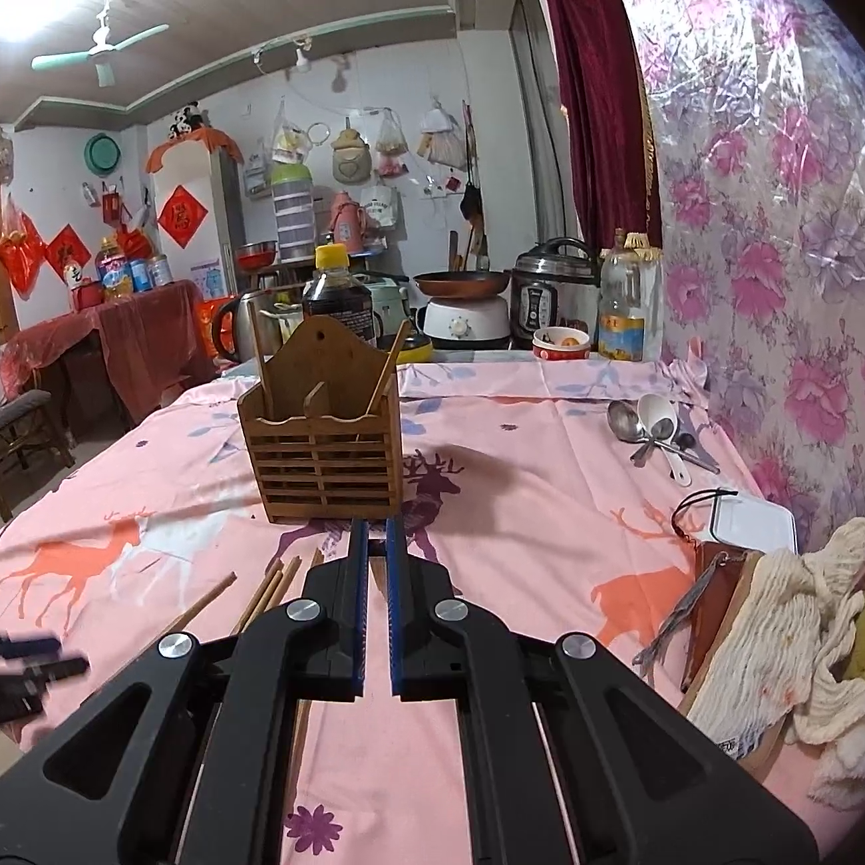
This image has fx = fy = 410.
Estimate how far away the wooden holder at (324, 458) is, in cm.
41.0
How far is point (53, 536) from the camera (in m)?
0.38
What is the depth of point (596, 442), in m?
0.47
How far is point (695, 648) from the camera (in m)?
0.18
